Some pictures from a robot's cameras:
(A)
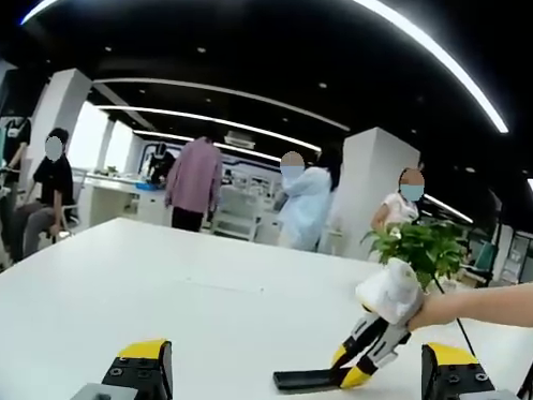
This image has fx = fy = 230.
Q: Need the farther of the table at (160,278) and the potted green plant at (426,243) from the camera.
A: potted green plant
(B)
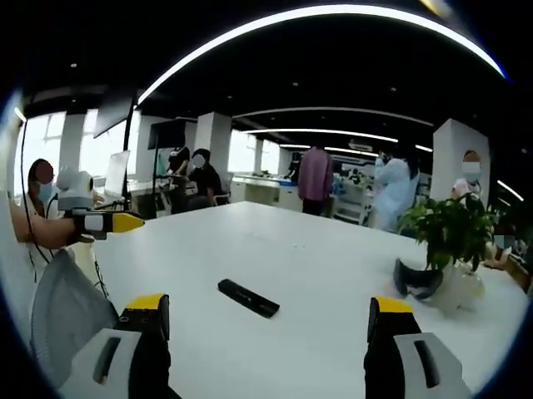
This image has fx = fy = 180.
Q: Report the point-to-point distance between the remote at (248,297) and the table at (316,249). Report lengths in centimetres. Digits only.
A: 38
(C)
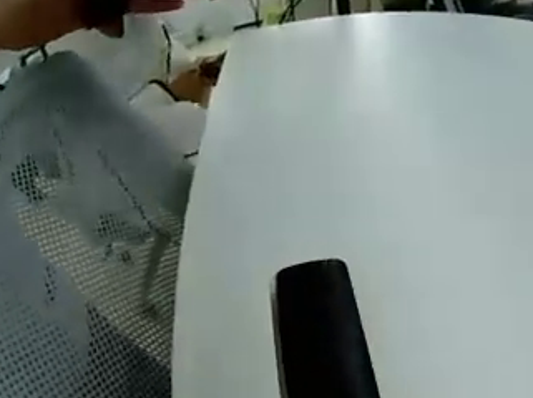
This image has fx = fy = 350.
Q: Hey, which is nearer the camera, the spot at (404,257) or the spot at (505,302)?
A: spot at (505,302)
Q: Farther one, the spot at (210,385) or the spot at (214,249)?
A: spot at (214,249)
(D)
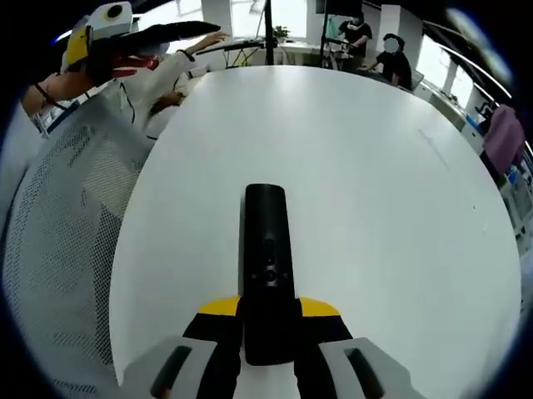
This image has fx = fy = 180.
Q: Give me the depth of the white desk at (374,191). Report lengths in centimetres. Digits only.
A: 18
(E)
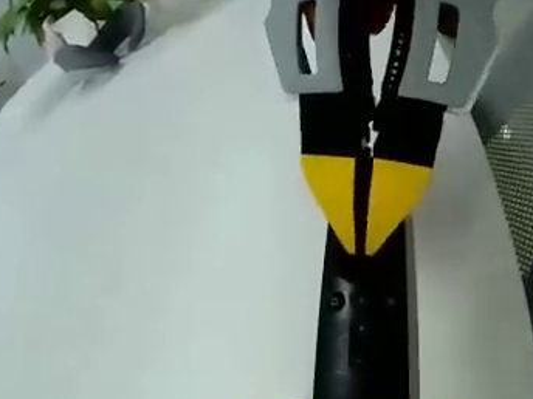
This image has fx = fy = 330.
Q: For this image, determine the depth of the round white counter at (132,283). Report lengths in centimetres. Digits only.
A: 19
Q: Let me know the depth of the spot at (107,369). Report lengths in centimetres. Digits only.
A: 16
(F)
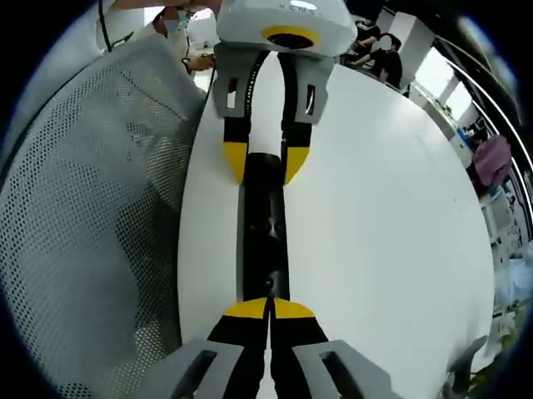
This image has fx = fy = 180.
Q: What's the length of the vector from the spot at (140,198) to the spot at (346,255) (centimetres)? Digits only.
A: 22
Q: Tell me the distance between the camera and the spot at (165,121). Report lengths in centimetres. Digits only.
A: 18
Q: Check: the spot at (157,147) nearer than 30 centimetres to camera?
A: yes
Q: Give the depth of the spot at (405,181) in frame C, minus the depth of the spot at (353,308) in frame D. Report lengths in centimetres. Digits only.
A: 11
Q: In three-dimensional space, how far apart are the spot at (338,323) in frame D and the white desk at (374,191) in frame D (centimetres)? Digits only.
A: 16
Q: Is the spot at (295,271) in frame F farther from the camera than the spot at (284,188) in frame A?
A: no
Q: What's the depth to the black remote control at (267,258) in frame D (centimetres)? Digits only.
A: 12
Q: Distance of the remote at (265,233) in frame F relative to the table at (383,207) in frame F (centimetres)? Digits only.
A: 17
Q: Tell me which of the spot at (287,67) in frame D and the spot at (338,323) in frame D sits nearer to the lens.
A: spot at (338,323) in frame D
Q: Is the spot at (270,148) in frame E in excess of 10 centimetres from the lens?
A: yes
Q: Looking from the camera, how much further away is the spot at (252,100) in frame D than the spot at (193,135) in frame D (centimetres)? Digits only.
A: 6
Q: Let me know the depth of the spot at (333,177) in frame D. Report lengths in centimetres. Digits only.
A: 19
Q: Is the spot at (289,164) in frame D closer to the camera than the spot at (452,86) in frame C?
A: yes
